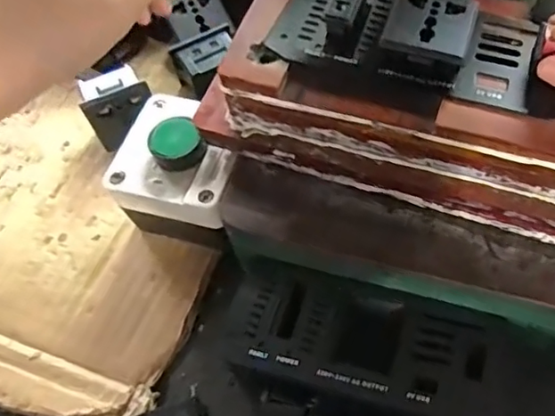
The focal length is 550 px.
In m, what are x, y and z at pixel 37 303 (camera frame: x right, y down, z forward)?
(-0.130, 0.055, 0.346)

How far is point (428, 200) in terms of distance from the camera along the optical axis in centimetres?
26.7

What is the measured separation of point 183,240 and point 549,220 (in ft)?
0.713

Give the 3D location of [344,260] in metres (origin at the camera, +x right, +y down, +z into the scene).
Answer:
(0.036, 0.027, 0.278)

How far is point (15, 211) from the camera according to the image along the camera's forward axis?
380mm

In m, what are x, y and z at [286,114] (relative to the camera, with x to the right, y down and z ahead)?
(0.007, -0.046, 0.276)

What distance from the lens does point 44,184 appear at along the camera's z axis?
387mm

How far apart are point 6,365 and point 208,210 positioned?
143 millimetres

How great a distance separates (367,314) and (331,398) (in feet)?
0.148

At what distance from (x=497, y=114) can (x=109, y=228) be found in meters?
0.243

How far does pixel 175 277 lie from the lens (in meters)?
0.345

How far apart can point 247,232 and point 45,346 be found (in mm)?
135

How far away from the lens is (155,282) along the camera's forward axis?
1.139ft

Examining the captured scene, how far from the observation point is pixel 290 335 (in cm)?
28.8

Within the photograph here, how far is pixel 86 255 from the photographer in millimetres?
358

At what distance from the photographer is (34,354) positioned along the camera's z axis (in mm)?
336

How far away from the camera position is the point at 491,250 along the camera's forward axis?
0.260 meters

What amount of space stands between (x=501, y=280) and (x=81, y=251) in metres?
0.247
